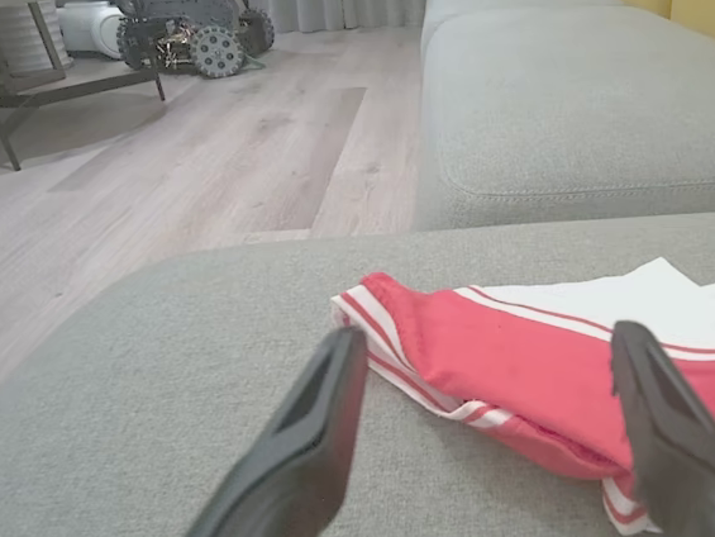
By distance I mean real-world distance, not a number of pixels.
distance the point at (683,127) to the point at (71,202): 1.458 meters.
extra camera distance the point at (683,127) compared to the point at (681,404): 0.543 meters.
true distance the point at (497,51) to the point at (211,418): 0.871 meters.
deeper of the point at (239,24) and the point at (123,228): The point at (239,24).
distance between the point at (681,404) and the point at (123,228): 1.502 meters.
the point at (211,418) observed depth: 0.306 meters.
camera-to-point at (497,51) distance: 1.005 meters.
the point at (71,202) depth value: 1.657 meters.
